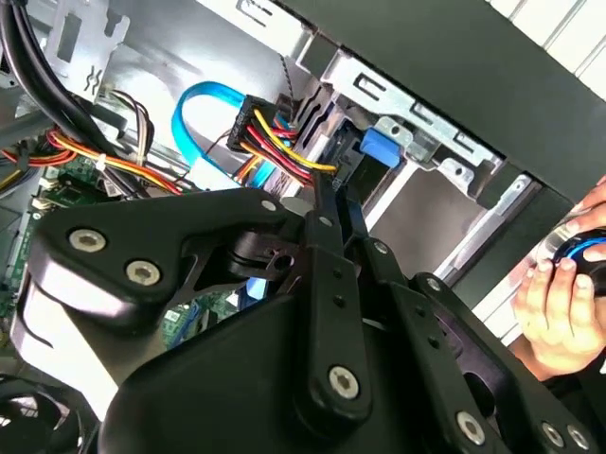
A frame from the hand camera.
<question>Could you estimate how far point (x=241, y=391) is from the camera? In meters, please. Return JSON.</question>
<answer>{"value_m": 0.063}</answer>
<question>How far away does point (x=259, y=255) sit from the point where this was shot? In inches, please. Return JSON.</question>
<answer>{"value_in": 4.4}</answer>
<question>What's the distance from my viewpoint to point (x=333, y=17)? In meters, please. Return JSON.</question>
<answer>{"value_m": 0.119}</answer>
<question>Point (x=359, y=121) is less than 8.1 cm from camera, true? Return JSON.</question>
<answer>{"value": false}</answer>
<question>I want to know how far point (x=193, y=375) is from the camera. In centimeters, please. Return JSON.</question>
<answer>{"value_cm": 6.1}</answer>
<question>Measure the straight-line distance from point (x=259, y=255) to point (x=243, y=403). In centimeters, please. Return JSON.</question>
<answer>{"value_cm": 5.4}</answer>
